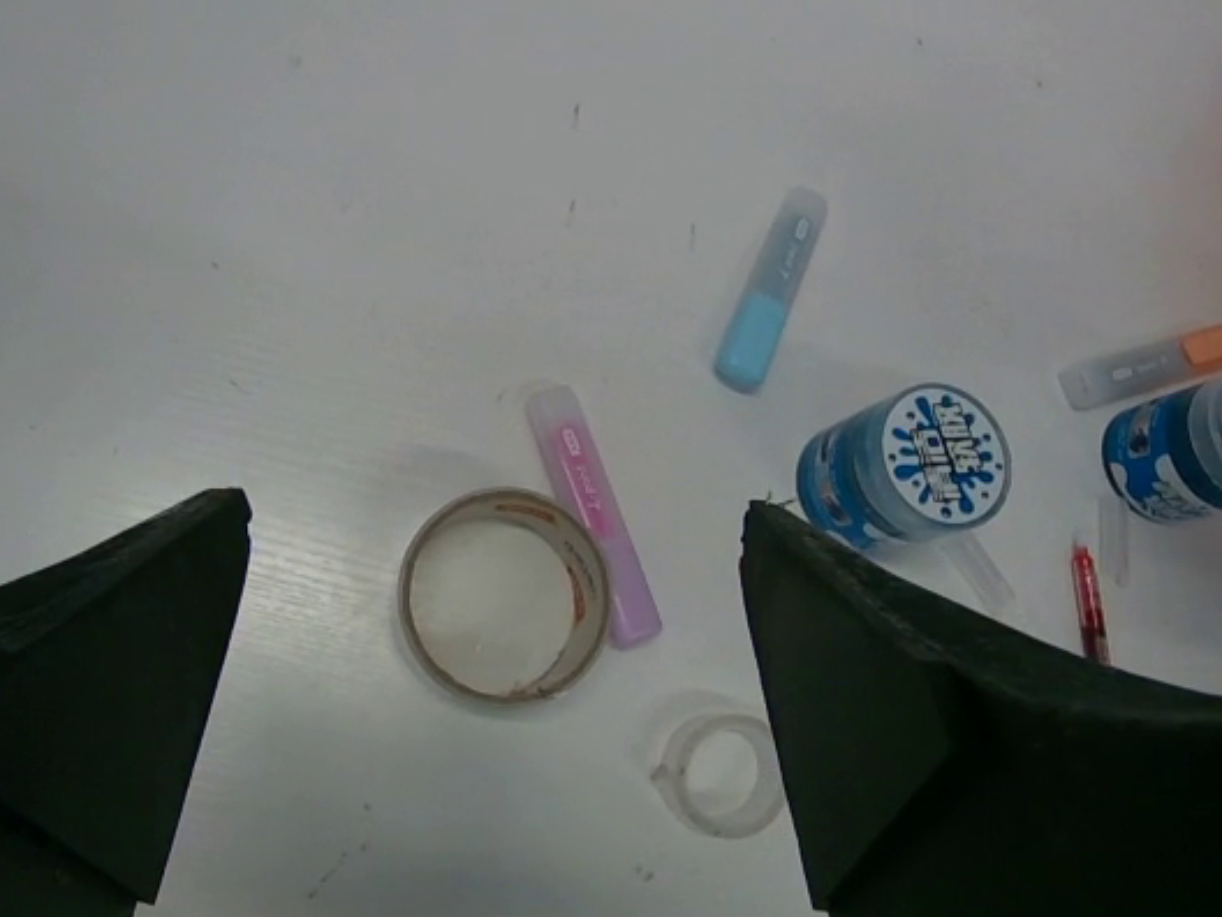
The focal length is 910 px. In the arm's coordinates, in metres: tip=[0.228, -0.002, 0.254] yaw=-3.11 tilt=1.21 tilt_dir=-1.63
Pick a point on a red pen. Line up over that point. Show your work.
Red pen: at (1084, 568)
Where the gripper would land: (381, 633)
Error right in the image ≈ 0.349 m
Error up in the image ≈ 0.039 m
Image right, in the arm's axes = (cos(yaw), sin(yaw)) = (cos(-3.11), sin(-3.11)) = (-1.000, -0.032)
Image up, in the arm's axes = (-sin(yaw), cos(yaw)) = (0.032, -1.000)
Move = error right × image right + error up × image up = 0.349 × (-1.000, -0.032) + 0.039 × (0.032, -1.000) = (-0.348, -0.050) m
New position = tip + move = (0.228, -0.002) + (-0.348, -0.050) = (-0.120, -0.052) m
Length of the move = √((-0.348)² + (-0.050)²) = 0.352 m
Lined up before the move (within 0.02 m)? 0.352 ≥ 0.02, so no
